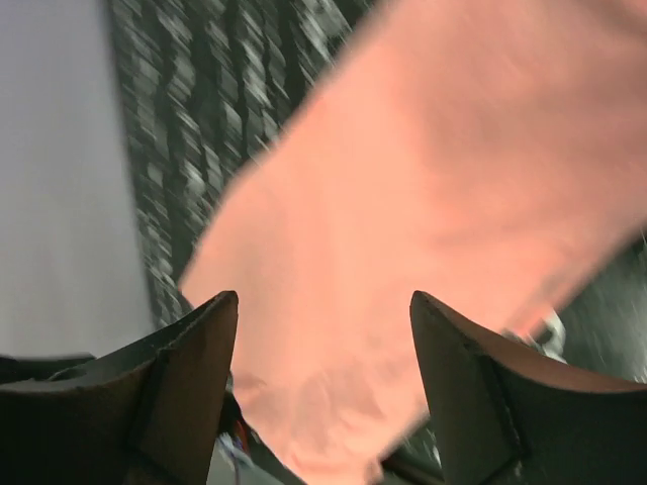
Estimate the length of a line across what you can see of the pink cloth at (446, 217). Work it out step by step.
Actual size ≈ 27.3 cm
Edges: (320, 84), (539, 315)
Size in the image = √((539 − 320)² + (315 − 84)²) = 318 px
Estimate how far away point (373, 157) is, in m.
0.35
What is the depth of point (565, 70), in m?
0.25
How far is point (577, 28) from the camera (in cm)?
23.8
